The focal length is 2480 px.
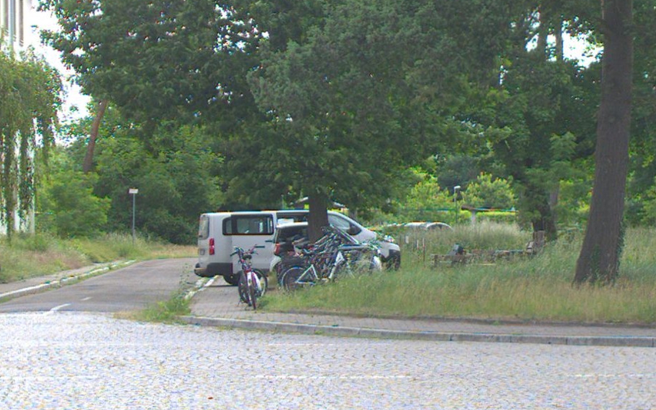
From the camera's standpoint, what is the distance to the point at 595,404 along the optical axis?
20.3 metres

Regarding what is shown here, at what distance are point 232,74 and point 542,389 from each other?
1228 inches

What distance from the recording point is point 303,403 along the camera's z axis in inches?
785

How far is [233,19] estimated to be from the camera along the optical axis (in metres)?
51.4

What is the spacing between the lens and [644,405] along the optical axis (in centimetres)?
2020

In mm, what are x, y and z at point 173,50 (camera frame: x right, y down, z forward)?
(-3329, -3293, 53094)

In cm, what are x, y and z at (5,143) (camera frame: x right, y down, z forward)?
(-830, -158, 6365)

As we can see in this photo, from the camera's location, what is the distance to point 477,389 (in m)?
22.0

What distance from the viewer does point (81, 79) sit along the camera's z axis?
212 ft

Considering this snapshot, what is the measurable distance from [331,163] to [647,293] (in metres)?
13.9

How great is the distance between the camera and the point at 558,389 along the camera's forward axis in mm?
21790

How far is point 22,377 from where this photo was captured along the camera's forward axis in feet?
77.3

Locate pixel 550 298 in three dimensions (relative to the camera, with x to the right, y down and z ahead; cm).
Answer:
(318, 133, 3536)

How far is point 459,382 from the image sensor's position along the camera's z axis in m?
22.9

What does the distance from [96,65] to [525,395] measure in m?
33.5
